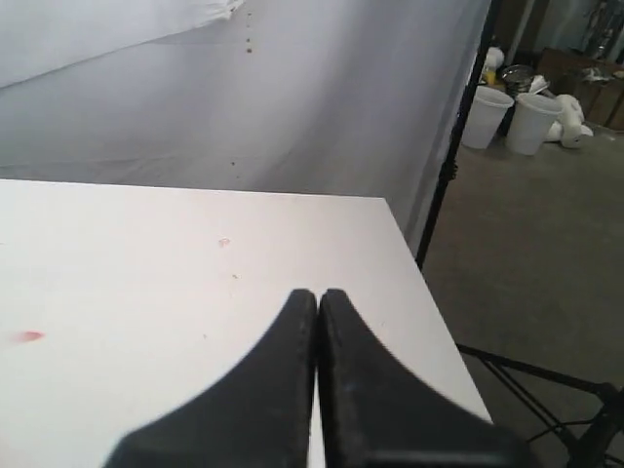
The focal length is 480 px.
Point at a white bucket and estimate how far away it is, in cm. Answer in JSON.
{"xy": [490, 104], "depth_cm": 267.6}
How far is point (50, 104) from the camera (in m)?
0.93
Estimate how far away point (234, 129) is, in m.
1.01
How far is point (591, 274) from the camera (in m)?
1.97
